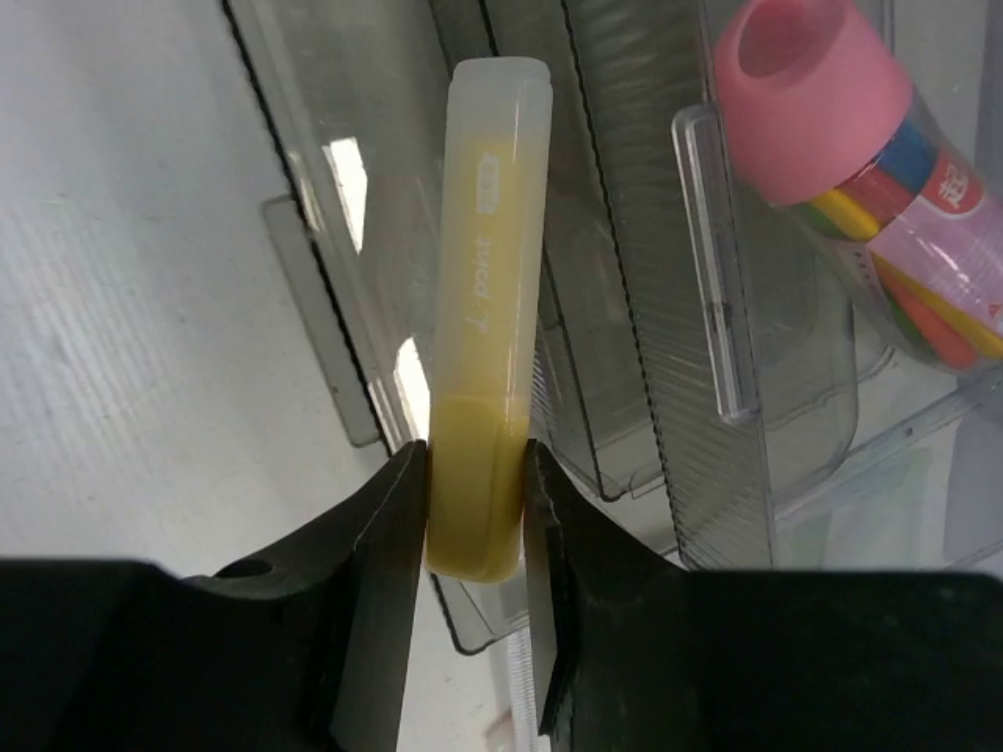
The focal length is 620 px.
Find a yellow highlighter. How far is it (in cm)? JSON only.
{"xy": [492, 312], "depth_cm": 12.9}
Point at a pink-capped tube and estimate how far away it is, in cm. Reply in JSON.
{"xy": [831, 112], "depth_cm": 13.3}
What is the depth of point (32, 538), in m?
0.240
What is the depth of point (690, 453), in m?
0.173
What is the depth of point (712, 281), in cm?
13.2
